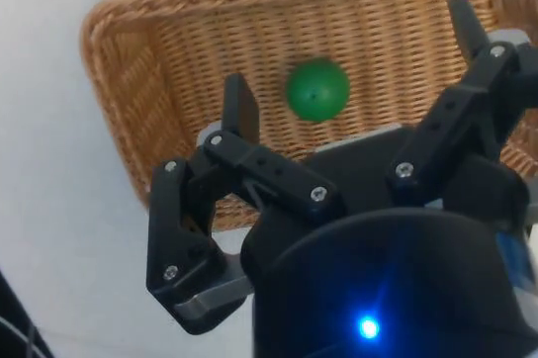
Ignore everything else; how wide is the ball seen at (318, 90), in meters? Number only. 0.045
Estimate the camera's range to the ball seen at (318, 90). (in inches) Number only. 16.0
